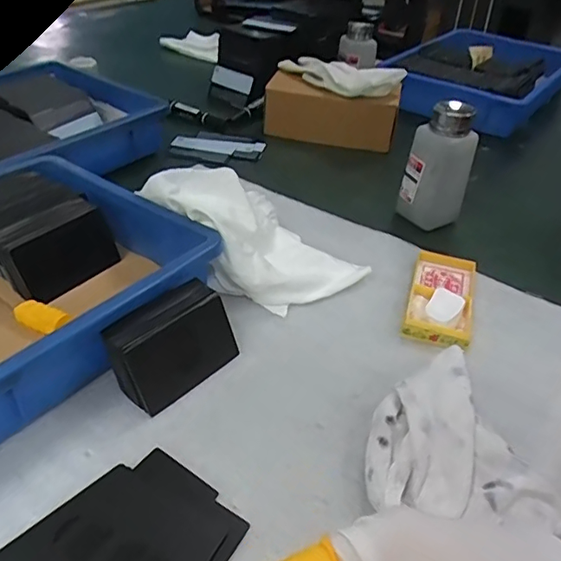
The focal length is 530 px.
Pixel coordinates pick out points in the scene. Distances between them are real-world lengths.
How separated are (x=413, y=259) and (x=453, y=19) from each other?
2394 millimetres

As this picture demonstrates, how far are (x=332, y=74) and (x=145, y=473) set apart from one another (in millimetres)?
553

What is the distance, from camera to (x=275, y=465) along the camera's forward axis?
341 millimetres

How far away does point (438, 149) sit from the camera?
0.516 m

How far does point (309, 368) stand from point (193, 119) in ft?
1.541

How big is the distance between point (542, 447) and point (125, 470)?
0.278 metres

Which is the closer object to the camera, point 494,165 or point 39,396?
point 39,396

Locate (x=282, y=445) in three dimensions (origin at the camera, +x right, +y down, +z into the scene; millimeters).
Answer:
(1, 110, 353)

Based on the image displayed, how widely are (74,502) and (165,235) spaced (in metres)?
0.221

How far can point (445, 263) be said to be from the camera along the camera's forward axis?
499 millimetres

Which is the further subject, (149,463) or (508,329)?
(508,329)

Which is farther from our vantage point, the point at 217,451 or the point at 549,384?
the point at 549,384

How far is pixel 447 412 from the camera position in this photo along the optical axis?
348mm

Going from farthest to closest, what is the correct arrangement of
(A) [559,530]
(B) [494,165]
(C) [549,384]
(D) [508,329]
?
(B) [494,165] → (D) [508,329] → (C) [549,384] → (A) [559,530]

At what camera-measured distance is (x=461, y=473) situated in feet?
1.071

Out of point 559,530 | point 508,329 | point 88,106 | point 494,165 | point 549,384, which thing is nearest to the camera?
point 559,530

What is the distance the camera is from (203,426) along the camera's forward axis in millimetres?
357

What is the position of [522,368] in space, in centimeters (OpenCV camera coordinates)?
(18.9, 6.8, 41.1)

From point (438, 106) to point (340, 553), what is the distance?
1.444ft

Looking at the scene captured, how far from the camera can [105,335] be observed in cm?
35.3

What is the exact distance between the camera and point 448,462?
0.328 m

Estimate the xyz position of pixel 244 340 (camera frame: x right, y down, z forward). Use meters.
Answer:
(-0.029, 0.048, 0.419)

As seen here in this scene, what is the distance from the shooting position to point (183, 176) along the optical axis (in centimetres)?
44.7
